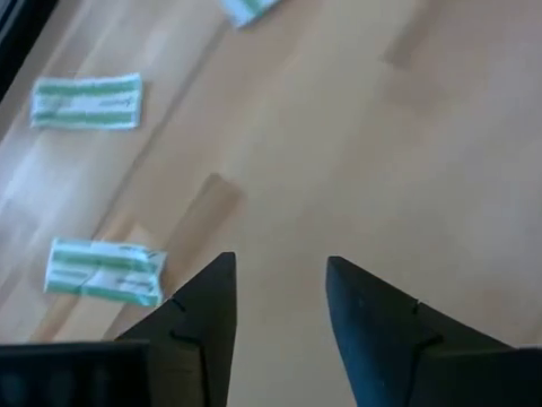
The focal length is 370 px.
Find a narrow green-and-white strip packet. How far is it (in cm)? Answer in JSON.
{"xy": [106, 270], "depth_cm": 22.5}
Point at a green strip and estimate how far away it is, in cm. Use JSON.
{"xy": [92, 89], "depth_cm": 24.5}
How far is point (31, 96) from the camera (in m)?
0.265
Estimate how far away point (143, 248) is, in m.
0.218
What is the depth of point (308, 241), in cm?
18.5
